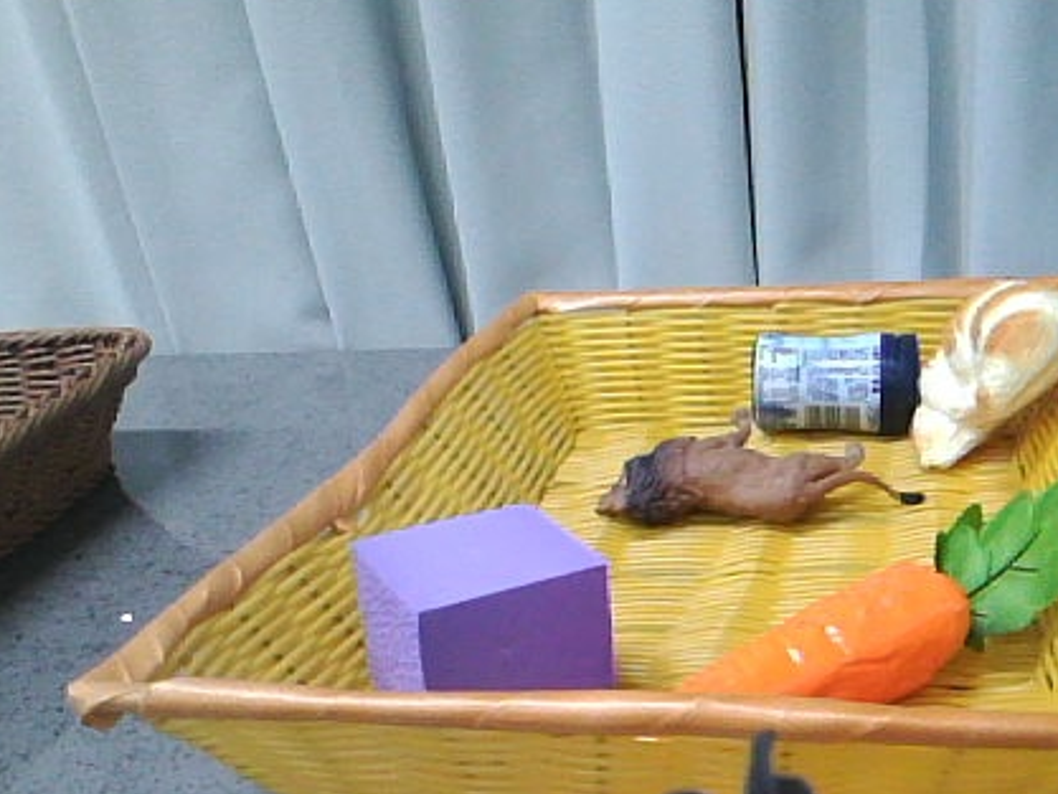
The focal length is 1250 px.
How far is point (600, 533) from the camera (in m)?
0.540
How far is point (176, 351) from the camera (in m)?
0.847
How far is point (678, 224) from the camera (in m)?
0.750
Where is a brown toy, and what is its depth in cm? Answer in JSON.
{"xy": [686, 475], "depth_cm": 53.0}
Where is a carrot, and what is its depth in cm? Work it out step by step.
Location: (871, 640)
Edge pixels: (878, 571), (938, 671)
Size in the image = sqrt((938 - 878)^2 + (671 - 571)^2) = 117 px
Actual size ≈ 3.6 cm
Depth = focal length * actual size / size in the image = 1250 * 3.6 / 117 = 38.5 cm
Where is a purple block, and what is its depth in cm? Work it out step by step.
Location: (488, 597)
Edge pixels: (365, 610), (608, 593)
Size in the image = sqrt((608 - 365)^2 + (610 - 593)^2) = 244 px
Actual size ≈ 7.1 cm
Depth = focal length * actual size / size in the image = 1250 * 7.1 / 244 = 36.4 cm
